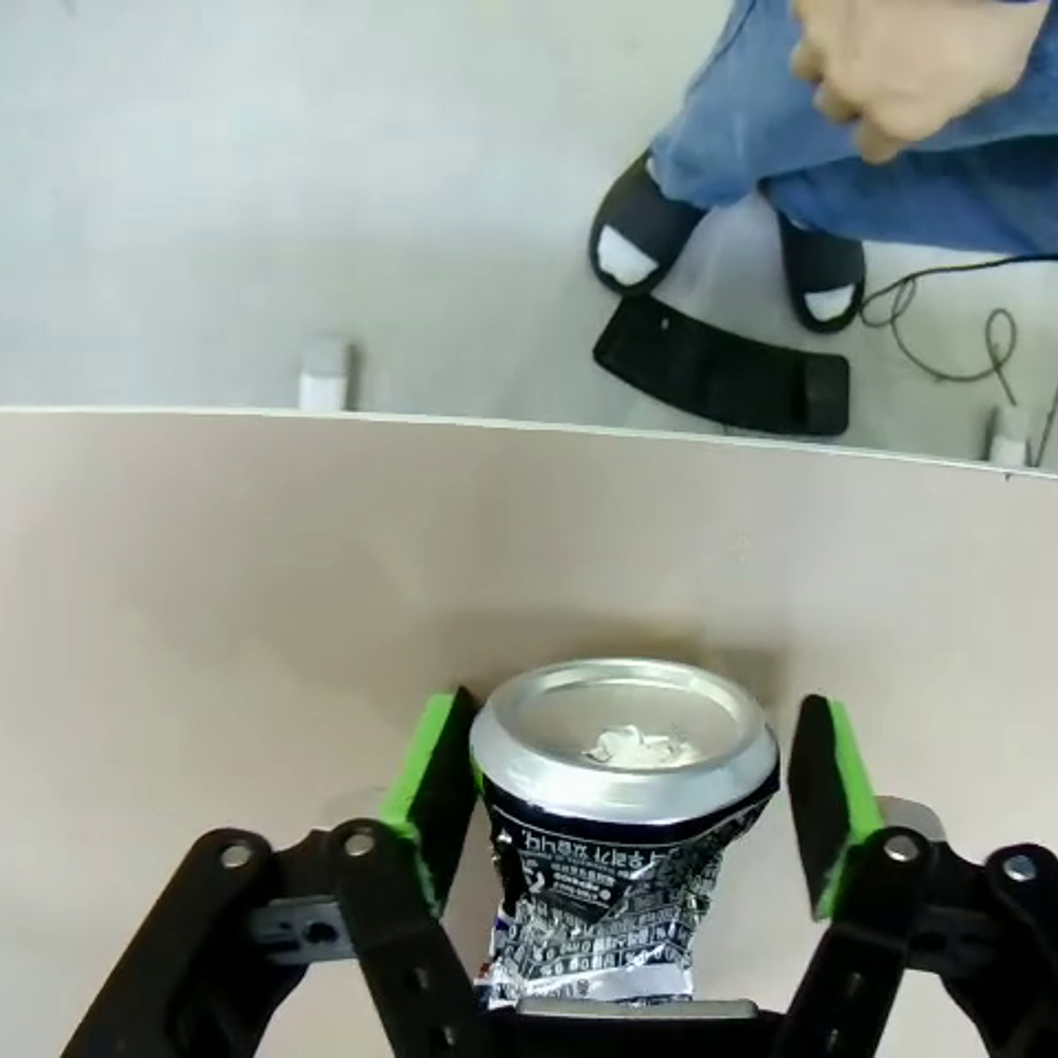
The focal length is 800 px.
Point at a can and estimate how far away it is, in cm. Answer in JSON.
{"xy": [627, 770], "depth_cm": 11.4}
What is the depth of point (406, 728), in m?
0.15
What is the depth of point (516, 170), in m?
0.91
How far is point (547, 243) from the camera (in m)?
0.93
